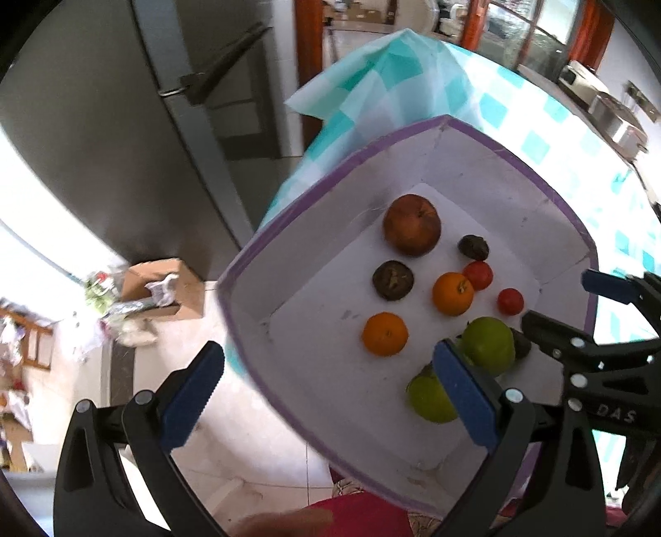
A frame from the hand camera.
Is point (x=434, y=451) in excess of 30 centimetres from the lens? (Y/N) N
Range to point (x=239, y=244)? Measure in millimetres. 710 millimetres
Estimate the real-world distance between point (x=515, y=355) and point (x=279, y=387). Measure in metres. 0.233 metres
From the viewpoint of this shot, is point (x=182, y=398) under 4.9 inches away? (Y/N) Y
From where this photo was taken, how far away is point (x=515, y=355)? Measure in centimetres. 20.4 centimetres
